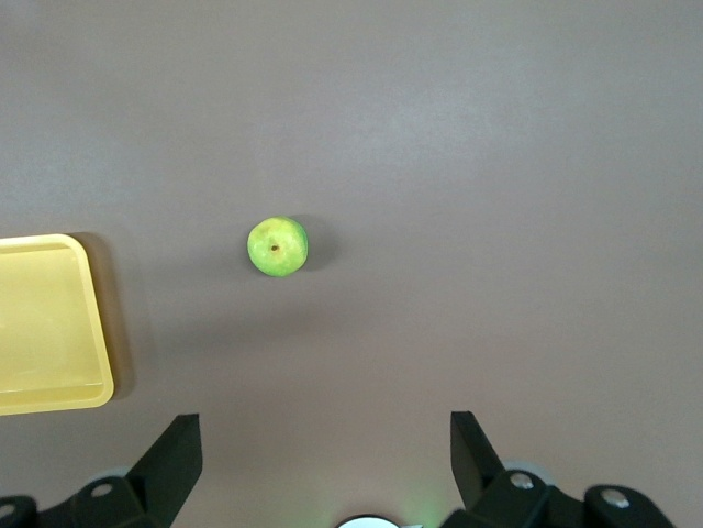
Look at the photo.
the apple located at (277, 246) lateral displacement from the jaws - Left by 8.4 centimeters.
the apple located at (277, 246) distance from viewpoint - 55.0 centimeters.
Cam view up-or-down from the gripper axis for the apple located at (277, 246) - Up.
